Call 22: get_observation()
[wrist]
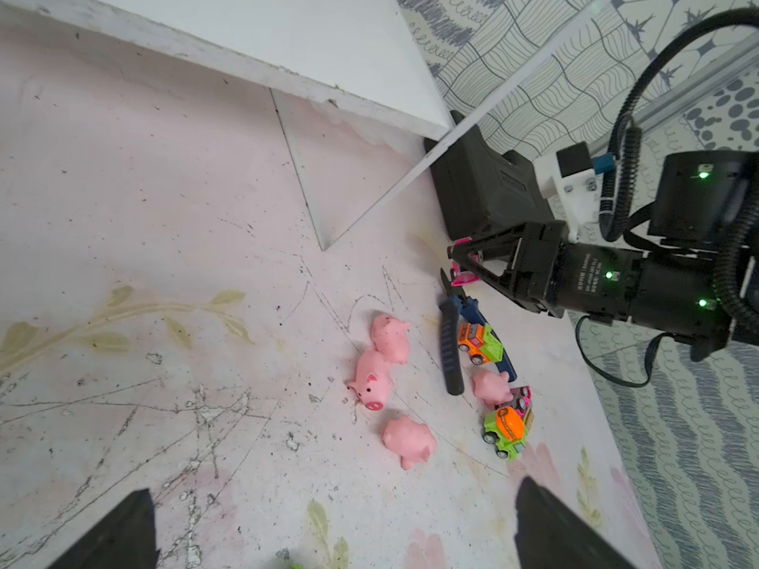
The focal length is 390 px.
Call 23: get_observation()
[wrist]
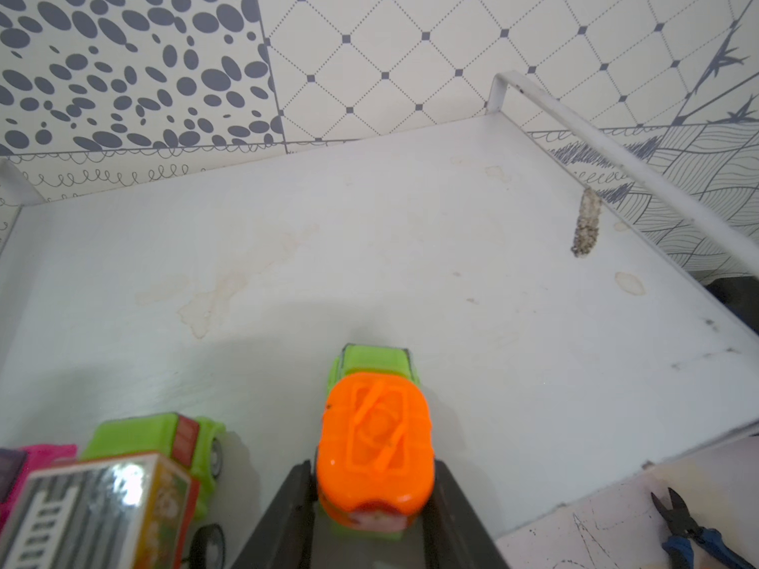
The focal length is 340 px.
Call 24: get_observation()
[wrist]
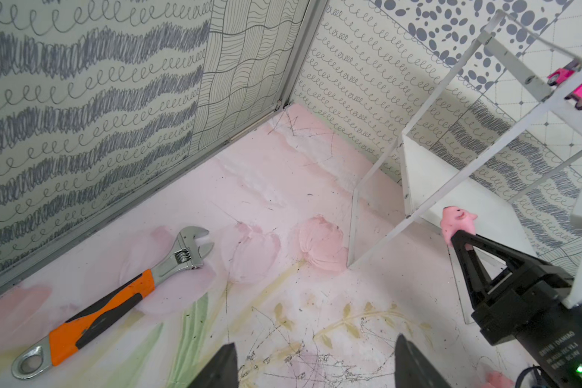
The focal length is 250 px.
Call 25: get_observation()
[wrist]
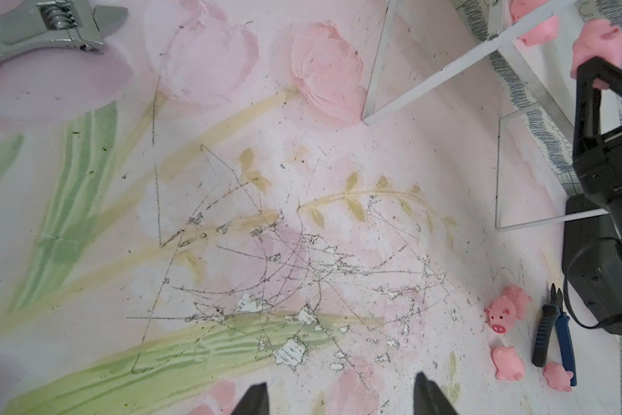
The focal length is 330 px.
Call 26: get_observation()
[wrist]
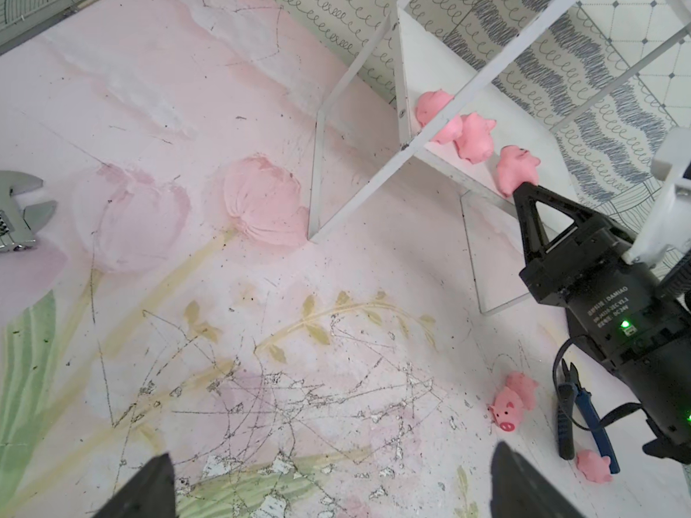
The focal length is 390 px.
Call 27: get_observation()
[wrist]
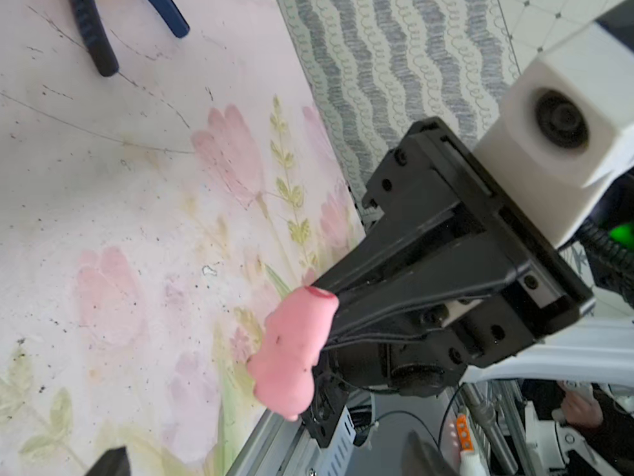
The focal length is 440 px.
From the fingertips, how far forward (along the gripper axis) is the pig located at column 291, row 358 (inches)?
2.1 in
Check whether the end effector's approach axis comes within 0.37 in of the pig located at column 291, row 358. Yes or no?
no
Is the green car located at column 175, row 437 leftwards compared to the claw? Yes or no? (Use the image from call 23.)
yes
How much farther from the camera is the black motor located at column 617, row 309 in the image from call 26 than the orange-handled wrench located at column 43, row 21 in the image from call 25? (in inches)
2.2 in
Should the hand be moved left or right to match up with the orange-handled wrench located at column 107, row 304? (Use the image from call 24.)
left
